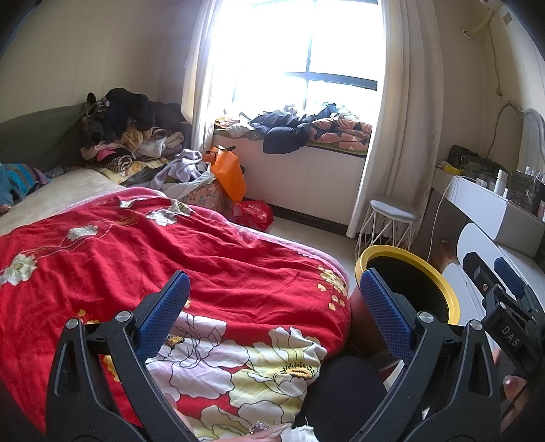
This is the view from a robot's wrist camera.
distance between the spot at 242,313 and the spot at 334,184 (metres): 1.43
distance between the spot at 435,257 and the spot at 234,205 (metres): 1.53
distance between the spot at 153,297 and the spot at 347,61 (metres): 2.56
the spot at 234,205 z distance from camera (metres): 1.66
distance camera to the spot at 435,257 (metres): 1.03
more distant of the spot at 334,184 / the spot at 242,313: spot at 334,184
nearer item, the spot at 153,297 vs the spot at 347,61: spot at 153,297
